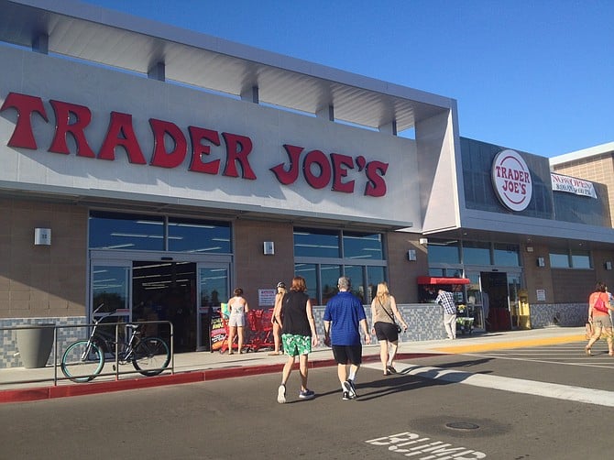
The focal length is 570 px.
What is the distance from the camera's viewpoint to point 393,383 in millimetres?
9750

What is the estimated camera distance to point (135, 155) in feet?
47.0

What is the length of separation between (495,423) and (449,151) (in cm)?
1441

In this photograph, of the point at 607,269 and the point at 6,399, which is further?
the point at 607,269

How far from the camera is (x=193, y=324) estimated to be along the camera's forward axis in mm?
15508

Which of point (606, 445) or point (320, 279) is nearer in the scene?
point (606, 445)

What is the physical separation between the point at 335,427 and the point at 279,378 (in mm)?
4074

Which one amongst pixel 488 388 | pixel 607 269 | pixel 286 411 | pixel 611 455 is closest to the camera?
pixel 611 455

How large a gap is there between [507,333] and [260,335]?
11.4m

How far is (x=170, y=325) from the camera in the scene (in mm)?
10852

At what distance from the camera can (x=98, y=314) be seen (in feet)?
44.6

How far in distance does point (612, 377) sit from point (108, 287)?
10950 millimetres

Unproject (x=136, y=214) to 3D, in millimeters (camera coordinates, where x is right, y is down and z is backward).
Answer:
(-4375, -387, -14672)

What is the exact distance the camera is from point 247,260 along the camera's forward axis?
53.4 feet

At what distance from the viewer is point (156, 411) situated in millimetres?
7703

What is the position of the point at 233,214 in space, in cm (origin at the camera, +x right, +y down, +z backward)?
(-204, -42, -1585)

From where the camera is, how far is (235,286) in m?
15.9

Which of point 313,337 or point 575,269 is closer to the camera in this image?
point 313,337

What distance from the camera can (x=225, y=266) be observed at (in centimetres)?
1600

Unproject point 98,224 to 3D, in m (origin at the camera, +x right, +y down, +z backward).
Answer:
(-5.10, -0.12, -14.02)

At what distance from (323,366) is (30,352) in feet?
19.8

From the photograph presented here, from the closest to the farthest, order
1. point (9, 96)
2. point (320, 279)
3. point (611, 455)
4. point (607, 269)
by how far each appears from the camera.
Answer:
point (611, 455)
point (9, 96)
point (320, 279)
point (607, 269)

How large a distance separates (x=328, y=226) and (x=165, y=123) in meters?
6.15
